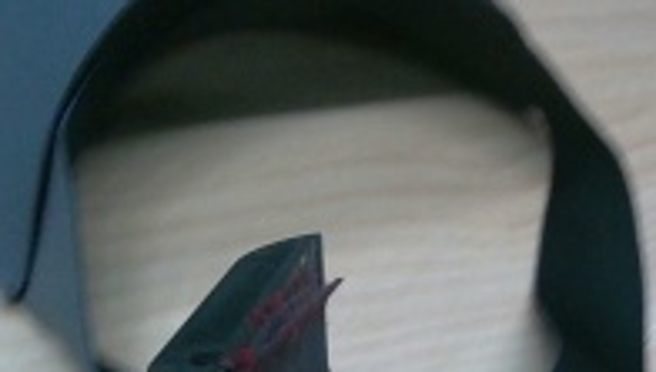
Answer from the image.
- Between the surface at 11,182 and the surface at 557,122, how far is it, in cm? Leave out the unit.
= 15.2
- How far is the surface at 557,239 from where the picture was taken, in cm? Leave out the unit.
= 19.4
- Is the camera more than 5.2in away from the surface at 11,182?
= yes
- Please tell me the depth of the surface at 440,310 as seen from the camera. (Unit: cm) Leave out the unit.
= 18.4
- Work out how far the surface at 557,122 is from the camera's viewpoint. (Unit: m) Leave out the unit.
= 0.220
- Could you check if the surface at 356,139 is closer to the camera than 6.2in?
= no
